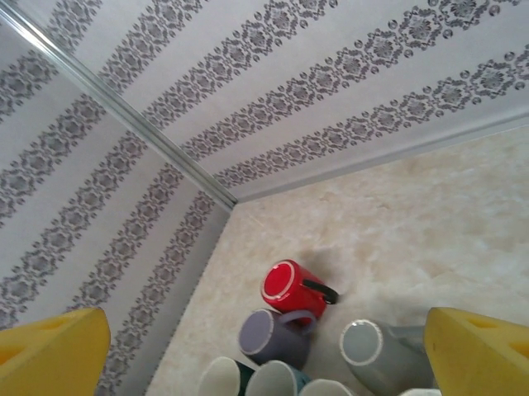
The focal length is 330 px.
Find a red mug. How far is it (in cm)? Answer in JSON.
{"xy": [289, 288], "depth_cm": 50.8}
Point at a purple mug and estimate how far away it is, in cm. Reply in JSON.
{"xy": [270, 336], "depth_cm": 47.2}
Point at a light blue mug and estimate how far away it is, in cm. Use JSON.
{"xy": [276, 379], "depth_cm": 41.4}
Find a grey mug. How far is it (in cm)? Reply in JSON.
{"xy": [384, 355], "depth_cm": 34.0}
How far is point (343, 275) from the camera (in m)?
0.563
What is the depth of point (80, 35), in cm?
73.0
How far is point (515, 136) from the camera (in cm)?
50.3
